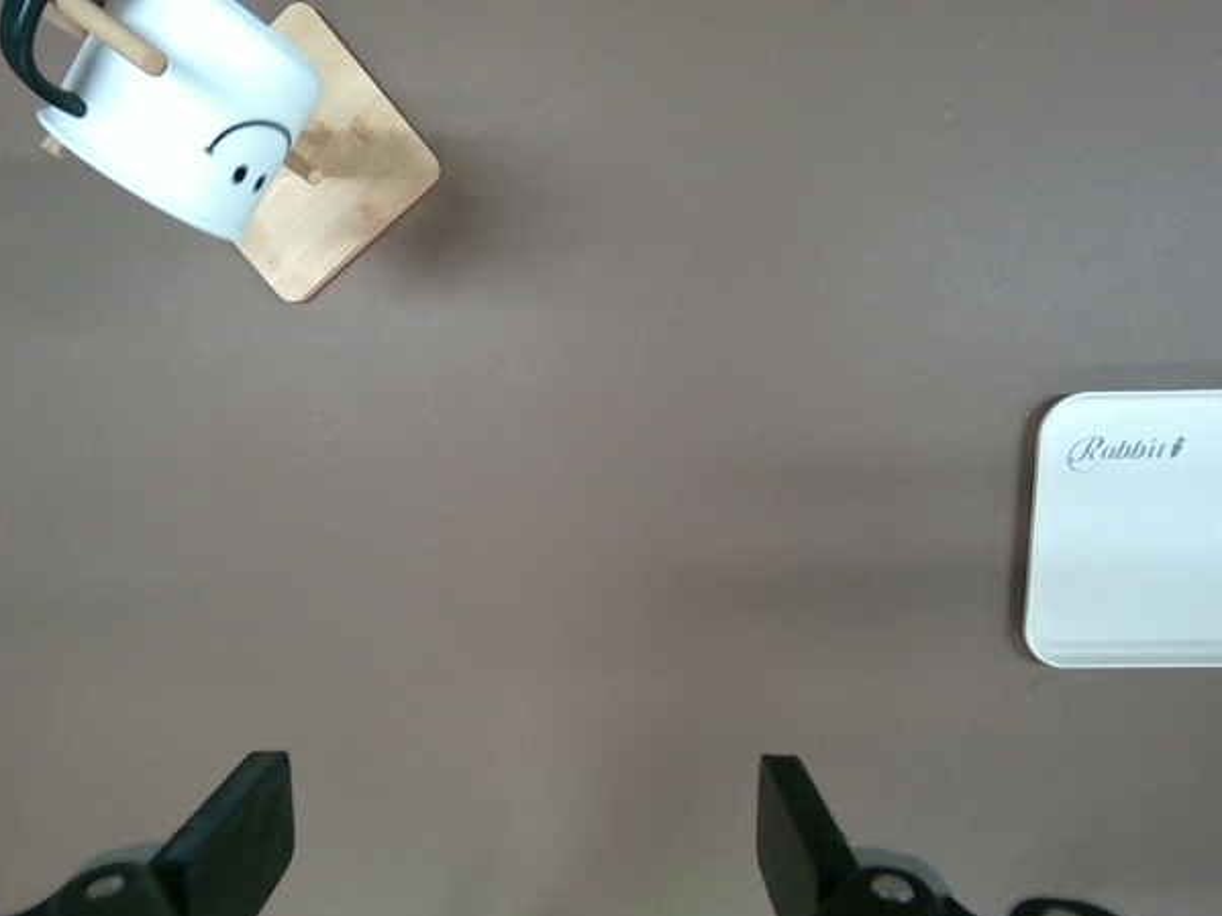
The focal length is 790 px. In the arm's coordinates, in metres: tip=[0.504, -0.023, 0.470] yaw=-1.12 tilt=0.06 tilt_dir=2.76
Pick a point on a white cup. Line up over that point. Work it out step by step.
White cup: pixel (194, 137)
Going straight down, the gripper lands at: (590, 499)
Offset right in the picture ~ -0.151 m
Offset up in the picture ~ 0.192 m
Picture right, in the arm's axes = (cos(yaw), sin(yaw)) = (cos(-1.12), sin(-1.12)) = (0.436, -0.900)
Picture up, in the arm's axes = (-sin(yaw), cos(yaw)) = (0.900, 0.436)
Move = offset right * picture right + offset up * picture up = -0.151 * (0.436, -0.900) + 0.192 * (0.900, 0.436) = (0.107, 0.220) m
Goal = tip + move = (0.504, -0.023) + (0.107, 0.220) = (0.611, 0.197) m
Distance to move = sqrt(0.107**2 + 0.220**2) = 0.245 m
Lined up already (within 0.02 m)? 0.245 >= 0.02, so no
